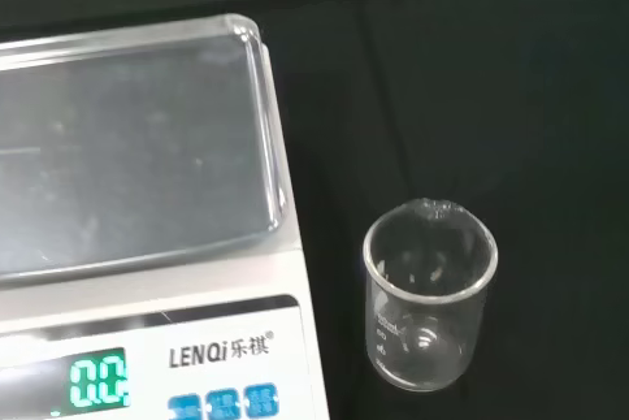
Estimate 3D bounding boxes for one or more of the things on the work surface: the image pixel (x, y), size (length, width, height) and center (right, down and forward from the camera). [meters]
- clear glass beaker: [430, 265], [0.054, 0.050, 0.076], [0.047, 0.040, 0.348] m

